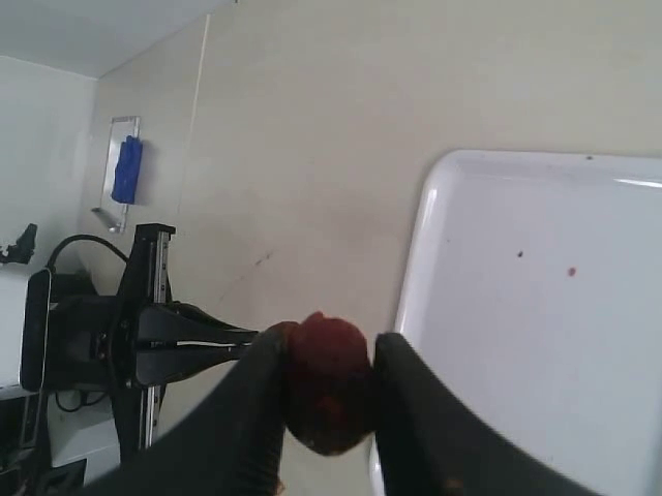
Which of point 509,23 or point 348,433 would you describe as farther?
point 509,23

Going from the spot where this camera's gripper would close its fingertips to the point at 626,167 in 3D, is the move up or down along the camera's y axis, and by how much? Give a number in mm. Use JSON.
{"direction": "up", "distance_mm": 62}

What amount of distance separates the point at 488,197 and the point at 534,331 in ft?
0.29

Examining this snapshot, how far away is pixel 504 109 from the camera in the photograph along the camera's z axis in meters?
0.33

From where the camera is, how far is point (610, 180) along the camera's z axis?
0.26m

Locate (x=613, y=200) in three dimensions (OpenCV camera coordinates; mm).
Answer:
(144, -14, 261)

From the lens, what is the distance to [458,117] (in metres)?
0.36

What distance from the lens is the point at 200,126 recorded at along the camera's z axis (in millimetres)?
855

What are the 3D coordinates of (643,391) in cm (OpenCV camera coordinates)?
(14.6, 7.6, 23.9)

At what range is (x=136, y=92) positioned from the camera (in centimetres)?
134.4

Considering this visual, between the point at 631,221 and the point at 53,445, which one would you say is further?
the point at 53,445

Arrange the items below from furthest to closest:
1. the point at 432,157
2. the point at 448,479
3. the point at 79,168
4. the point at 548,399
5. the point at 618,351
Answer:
the point at 79,168 > the point at 432,157 > the point at 548,399 > the point at 618,351 > the point at 448,479

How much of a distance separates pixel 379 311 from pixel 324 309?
3.26 inches

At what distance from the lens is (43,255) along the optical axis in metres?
2.03

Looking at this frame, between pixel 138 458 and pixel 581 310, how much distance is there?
25.5cm

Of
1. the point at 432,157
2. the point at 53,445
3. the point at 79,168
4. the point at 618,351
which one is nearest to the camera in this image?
the point at 618,351

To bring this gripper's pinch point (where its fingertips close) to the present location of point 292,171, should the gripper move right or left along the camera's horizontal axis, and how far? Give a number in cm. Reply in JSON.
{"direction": "left", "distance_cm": 4.1}

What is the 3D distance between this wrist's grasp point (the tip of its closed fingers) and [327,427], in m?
0.02

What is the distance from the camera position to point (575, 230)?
0.906ft

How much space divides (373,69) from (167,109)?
709 millimetres

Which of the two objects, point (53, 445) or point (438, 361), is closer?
point (438, 361)

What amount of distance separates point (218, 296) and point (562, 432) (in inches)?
20.21

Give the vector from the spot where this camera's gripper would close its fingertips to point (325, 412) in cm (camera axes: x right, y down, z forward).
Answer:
(0.0, 0.6, -1.6)

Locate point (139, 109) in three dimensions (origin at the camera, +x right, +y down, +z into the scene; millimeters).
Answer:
(-480, -301, 1295)

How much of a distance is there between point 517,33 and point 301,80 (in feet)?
0.94

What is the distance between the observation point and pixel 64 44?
1458 mm

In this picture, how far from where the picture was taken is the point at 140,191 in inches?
46.40
